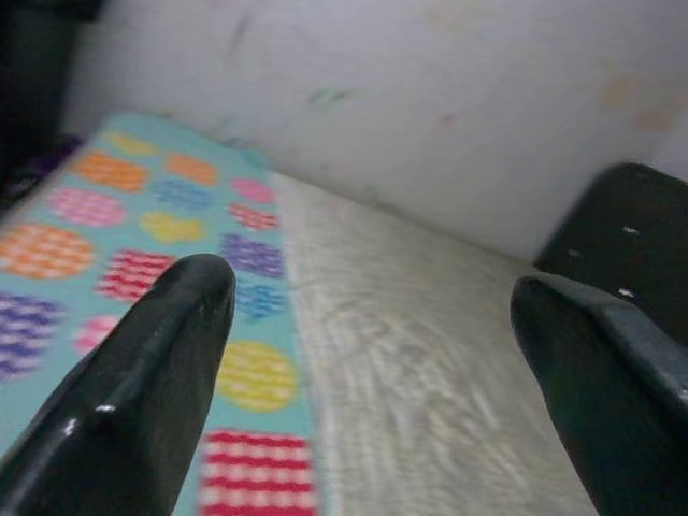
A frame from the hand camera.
Query: For this image, determine the depth of pixel (166, 311). (in millimeters)
Result: 72
Query: For this image, determine the depth of pixel (529, 328). (in millimeters)
Result: 94
Query: For this image, determine the depth of pixel (115, 300). (in millimeters)
Result: 596
Query: For this image, determine the depth of pixel (143, 211). (in millimeters)
Result: 809
Query: For this image, determine the depth of pixel (291, 381). (in millimeters)
Result: 619
Query: For this image, determine the depth of pixel (531, 324). (in millimeters)
Result: 93
